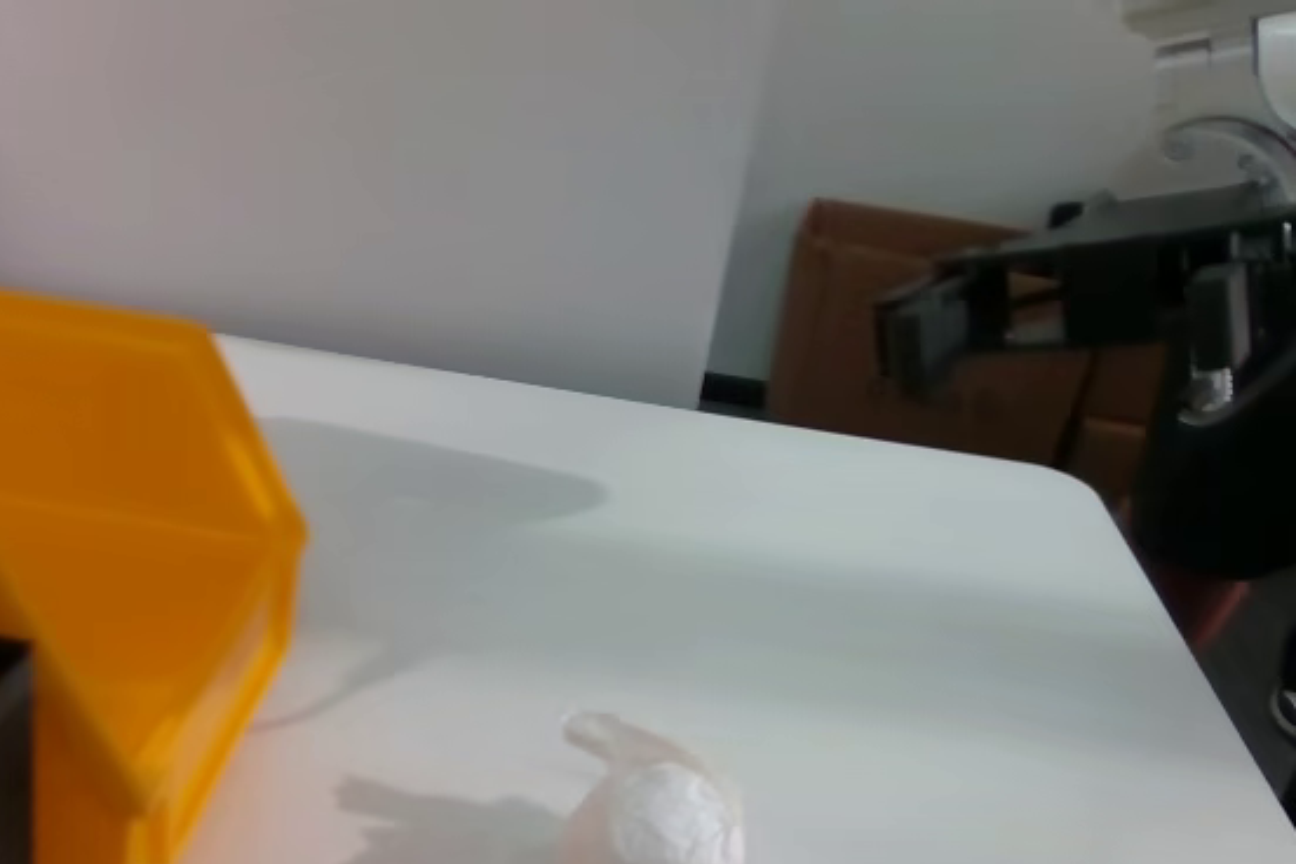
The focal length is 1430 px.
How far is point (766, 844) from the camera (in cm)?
42.7
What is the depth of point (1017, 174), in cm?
265.8
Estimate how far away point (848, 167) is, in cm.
266.8
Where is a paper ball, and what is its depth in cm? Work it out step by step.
Position in the image: (656, 860)
Endpoints: (562, 830), (745, 842)
Apparent size = √((745 − 562)² + (842 − 830)²) = 183 px
True size ≈ 4.9 cm
Distance = focal length × true size / apparent size = 1430 × 4.9 / 183 = 38.3 cm
